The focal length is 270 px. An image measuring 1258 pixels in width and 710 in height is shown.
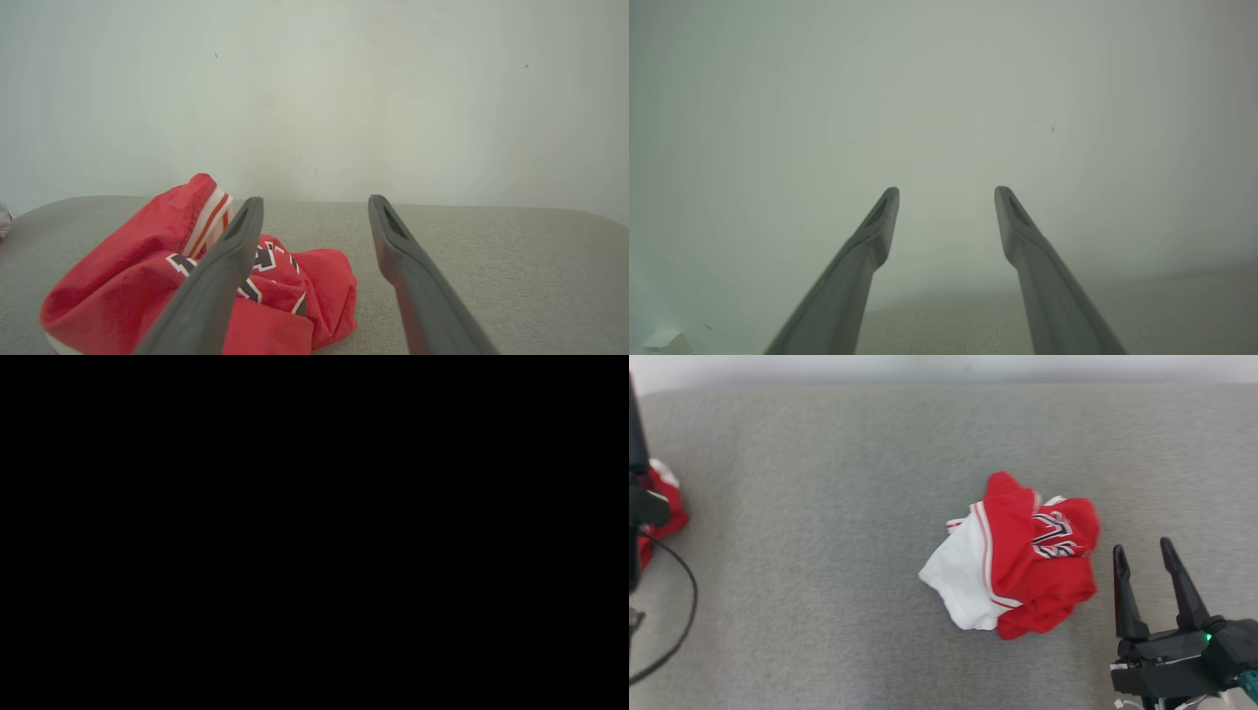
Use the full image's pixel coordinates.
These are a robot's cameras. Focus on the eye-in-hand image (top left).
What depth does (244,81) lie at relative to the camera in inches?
20.88

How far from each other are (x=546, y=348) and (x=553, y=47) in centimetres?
47.2

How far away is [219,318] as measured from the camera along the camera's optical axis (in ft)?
0.224

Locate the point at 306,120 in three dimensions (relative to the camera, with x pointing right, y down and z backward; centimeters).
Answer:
(-1.8, -11.6, -53.9)

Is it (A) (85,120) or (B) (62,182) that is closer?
(A) (85,120)

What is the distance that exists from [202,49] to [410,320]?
59.3 cm

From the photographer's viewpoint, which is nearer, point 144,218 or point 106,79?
point 144,218

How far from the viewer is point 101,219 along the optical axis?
42.3cm

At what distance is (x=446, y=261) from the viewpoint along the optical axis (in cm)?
28.3

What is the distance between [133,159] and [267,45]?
0.436 metres

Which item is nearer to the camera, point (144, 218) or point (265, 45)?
point (144, 218)

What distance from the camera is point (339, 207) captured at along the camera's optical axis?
0.417 meters

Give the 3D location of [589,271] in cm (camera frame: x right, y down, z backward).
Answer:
(29.5, 10.1, -26.0)

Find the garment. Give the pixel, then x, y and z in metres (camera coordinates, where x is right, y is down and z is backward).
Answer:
(141, 285), at (-0.090, 0.056, -0.138)

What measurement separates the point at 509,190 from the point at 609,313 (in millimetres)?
341

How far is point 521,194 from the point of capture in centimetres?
51.2

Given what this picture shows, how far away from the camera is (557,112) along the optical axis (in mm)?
447

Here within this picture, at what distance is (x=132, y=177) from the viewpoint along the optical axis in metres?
0.675
